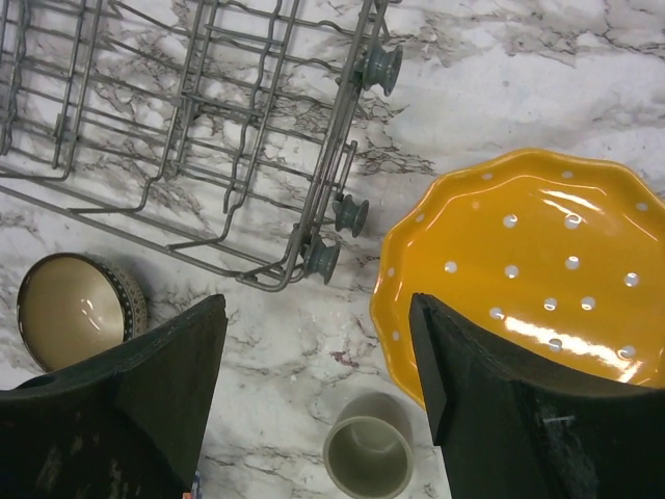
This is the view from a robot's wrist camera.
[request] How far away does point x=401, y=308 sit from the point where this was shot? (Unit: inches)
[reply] about 11.2 inches
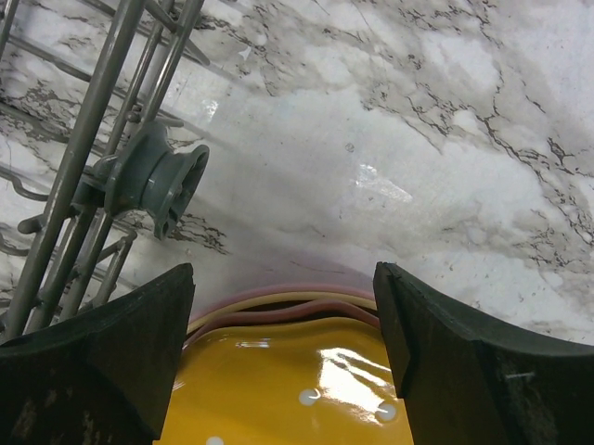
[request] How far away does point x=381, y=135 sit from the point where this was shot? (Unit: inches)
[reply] about 7.0 inches
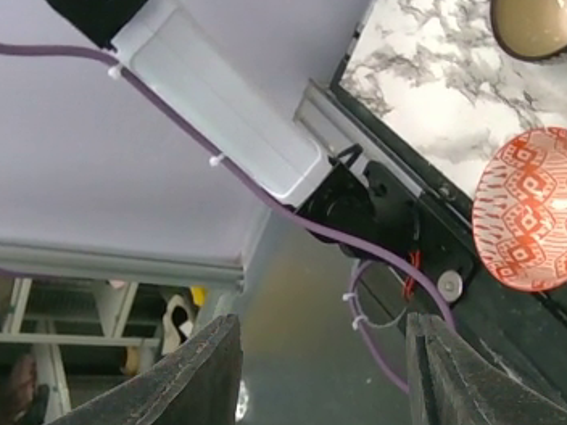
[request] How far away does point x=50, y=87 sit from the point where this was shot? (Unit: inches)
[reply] about 28.4 inches
